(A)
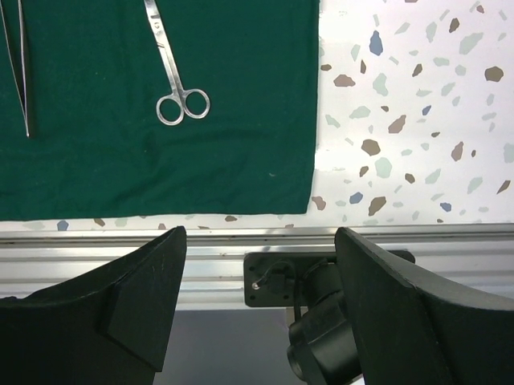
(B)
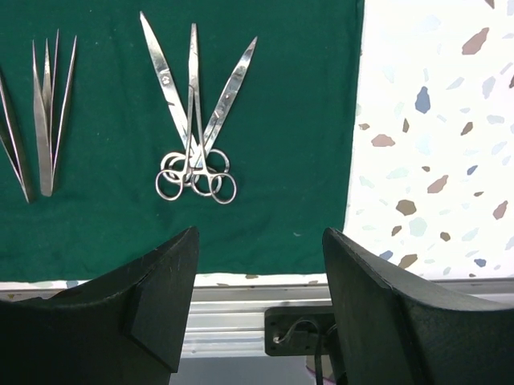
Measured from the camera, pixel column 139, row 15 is 9 inches away.
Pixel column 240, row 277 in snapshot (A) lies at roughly 15 inches from the camera.
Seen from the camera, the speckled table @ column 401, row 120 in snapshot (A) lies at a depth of 13 inches.
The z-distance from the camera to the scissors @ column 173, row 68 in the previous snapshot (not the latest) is 12 inches.
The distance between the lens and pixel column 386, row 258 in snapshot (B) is 13 inches.
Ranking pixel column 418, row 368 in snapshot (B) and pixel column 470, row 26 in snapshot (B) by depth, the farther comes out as pixel column 470, row 26 in snapshot (B).
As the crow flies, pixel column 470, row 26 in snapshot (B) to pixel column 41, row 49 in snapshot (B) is 13 inches.
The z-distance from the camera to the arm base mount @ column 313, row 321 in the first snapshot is 10 inches.
